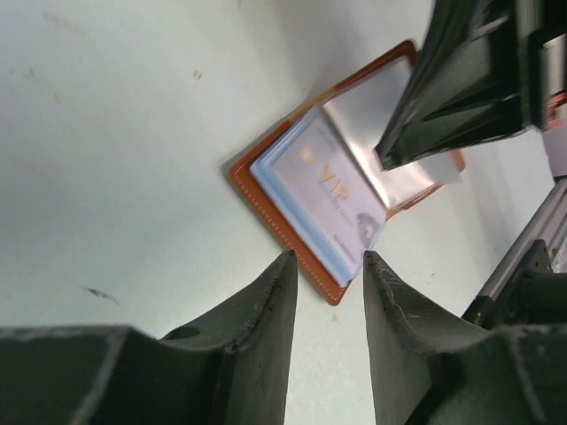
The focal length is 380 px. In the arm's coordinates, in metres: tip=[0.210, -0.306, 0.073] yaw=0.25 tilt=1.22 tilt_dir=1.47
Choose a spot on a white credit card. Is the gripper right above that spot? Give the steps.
White credit card: pixel (314, 168)
Going straight down, the gripper lands at: (237, 267)
Offset right in the image ≈ 0.042 m
Offset up in the image ≈ 0.060 m
Image right, in the arm's axes = (cos(yaw), sin(yaw)) = (cos(0.25), sin(0.25)) = (0.969, 0.247)
Image up, in the arm's axes = (-sin(yaw), cos(yaw)) = (-0.247, 0.969)
Move = offset right × image right + offset up × image up = 0.042 × (0.969, 0.247) + 0.060 × (-0.247, 0.969) = (0.026, 0.069) m
New position = tip + move = (0.210, -0.306) + (0.026, 0.069) = (0.236, -0.237) m
Length of the move = √(0.026² + 0.069²) = 0.074 m
Lined up (within 0.02 m)? 0.074 ≥ 0.02, so no
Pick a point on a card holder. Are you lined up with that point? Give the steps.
Card holder: pixel (335, 104)
Going straight down, the gripper lands at: (237, 267)
Offset right in the image ≈ 0.061 m
Offset up in the image ≈ 0.110 m
Image right, in the arm's axes = (cos(yaw), sin(yaw)) = (cos(0.25), sin(0.25)) = (0.969, 0.247)
Image up, in the arm's axes = (-sin(yaw), cos(yaw)) = (-0.247, 0.969)
Move = offset right × image right + offset up × image up = 0.061 × (0.969, 0.247) + 0.110 × (-0.247, 0.969) = (0.032, 0.122) m
New position = tip + move = (0.210, -0.306) + (0.032, 0.122) = (0.242, -0.184) m
Length of the move = √(0.032² + 0.122²) = 0.126 m
Lined up (within 0.02 m)? 0.126 ≥ 0.02, so no
